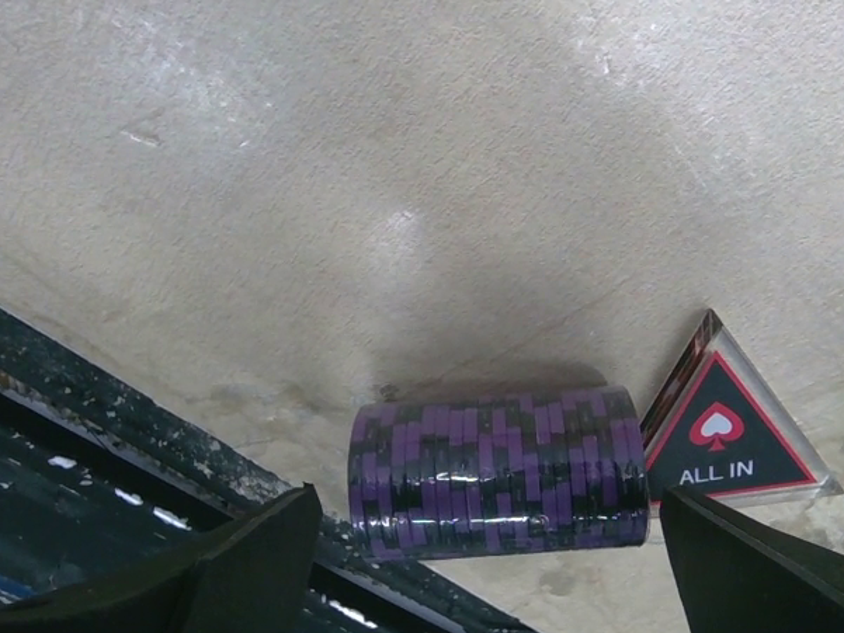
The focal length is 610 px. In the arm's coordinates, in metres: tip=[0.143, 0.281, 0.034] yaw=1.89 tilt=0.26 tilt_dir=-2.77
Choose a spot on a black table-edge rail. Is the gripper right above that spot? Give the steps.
Black table-edge rail: pixel (62, 435)
Going straight down, the gripper lands at: (489, 494)
Offset right in the picture ≈ -0.126 m
Offset up in the picture ≈ -0.007 m, after correcting for the viewing angle (in raw pixels, the point is above the landing spot)
Picture right, in the arm's axes = (cos(yaw), sin(yaw)) = (cos(1.89), sin(1.89)) = (-0.314, 0.949)
Picture up, in the arm's axes = (-sin(yaw), cos(yaw)) = (-0.949, -0.314)
Move = offset right × picture right + offset up × picture up = -0.126 × (-0.314, 0.949) + (-0.007) × (-0.949, -0.314) = (0.046, -0.117) m
Target = tip + move = (0.143, 0.281) + (0.046, -0.117) = (0.189, 0.164) m
Length of the move = √(0.046² + (-0.117)²) = 0.126 m
Lined up (within 0.02 m)? 0.126 ≥ 0.02, so no
